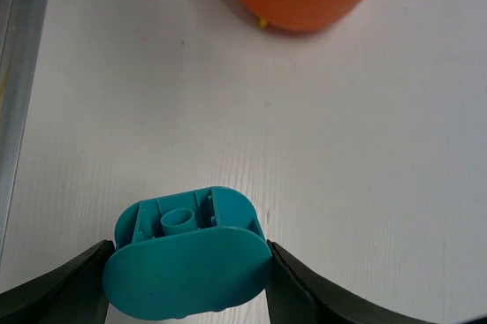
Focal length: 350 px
<question>What width must the gripper clear to close on the teal lego? (Unit: m)</question>
<answer>My estimate is 0.06 m.</answer>
<question>Who is nearer to the camera, the round orange plastic bowl or the teal lego?</question>
<answer>The closer one is the teal lego.</answer>
